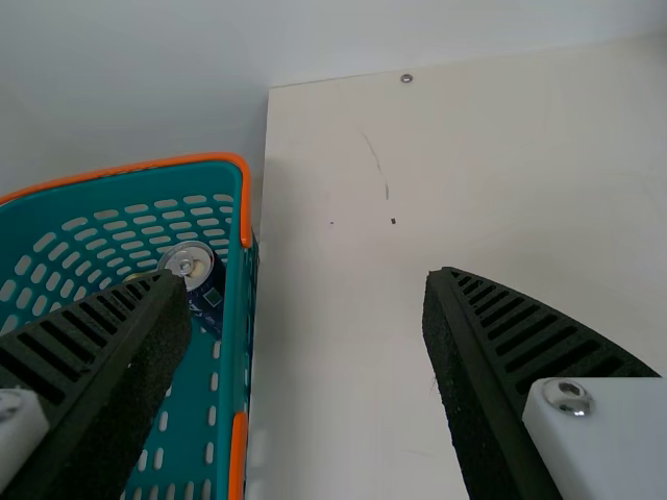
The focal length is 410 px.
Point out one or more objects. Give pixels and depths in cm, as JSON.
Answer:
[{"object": "can", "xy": [193, 266], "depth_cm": 37.3}, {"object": "basket", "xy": [238, 344], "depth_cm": 28.5}]

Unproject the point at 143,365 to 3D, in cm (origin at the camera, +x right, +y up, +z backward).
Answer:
(-4.2, -2.7, -8.9)

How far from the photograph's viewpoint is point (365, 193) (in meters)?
0.41

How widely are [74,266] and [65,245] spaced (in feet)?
0.09

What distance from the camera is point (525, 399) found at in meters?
0.07

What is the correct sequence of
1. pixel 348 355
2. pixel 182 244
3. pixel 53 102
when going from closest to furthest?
pixel 348 355 → pixel 182 244 → pixel 53 102

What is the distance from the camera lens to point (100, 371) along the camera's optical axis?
0.08 meters

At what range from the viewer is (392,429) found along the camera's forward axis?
29.0cm

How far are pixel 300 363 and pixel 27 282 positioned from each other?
30.3 cm

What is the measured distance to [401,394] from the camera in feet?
0.99

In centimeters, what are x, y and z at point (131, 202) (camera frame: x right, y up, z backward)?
(-22.0, 4.5, -44.0)

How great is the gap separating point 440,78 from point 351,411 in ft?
1.26

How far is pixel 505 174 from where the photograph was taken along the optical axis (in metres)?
0.40

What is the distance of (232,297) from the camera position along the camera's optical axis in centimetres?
29.1

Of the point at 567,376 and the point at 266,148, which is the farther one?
the point at 266,148

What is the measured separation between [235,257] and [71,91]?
14.92 inches

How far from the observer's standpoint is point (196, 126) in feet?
1.83

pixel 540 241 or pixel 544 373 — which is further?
pixel 540 241
